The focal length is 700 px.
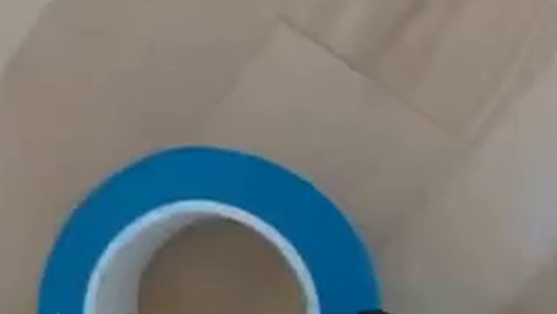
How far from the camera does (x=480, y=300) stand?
0.137 m

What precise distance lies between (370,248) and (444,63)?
3.9 centimetres

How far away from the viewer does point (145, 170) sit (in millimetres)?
133

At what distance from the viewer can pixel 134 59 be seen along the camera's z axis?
15.4cm

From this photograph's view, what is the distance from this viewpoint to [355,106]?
14.6cm

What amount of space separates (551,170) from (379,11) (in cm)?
4.6

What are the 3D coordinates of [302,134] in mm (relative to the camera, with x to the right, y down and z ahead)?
(4, -4, 147)

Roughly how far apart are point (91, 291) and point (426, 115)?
75mm

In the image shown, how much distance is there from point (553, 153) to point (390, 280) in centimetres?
3.9

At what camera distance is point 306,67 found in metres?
0.149

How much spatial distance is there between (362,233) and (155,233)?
0.042 meters

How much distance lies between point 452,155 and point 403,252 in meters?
0.021

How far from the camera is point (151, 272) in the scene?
5.74 inches

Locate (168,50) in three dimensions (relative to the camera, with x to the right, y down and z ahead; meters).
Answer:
(-0.025, -0.023, 0.153)

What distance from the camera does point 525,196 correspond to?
13.9 centimetres

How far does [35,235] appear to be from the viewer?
151mm

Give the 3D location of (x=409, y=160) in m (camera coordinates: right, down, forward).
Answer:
(0.025, 0.001, 0.143)

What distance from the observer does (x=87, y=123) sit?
15.3 cm
